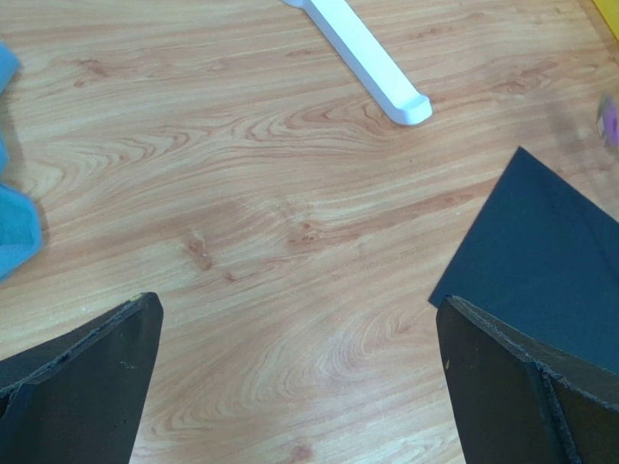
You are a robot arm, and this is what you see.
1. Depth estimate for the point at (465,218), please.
About 46.2 cm.
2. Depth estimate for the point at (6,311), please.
About 34.2 cm.
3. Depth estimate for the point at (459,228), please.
About 45.7 cm.
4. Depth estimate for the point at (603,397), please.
About 7.5 cm.
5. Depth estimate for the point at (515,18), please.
About 56.3 cm.
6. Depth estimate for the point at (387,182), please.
About 45.3 cm.
